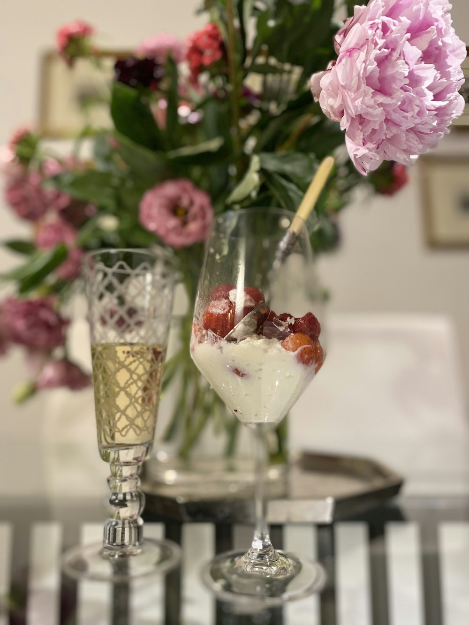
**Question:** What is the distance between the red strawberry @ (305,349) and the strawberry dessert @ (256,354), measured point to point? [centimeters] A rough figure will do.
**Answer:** 3 cm

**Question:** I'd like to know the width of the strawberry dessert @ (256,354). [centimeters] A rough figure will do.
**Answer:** 8 cm

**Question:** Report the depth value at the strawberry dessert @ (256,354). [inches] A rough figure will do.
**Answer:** 20 in

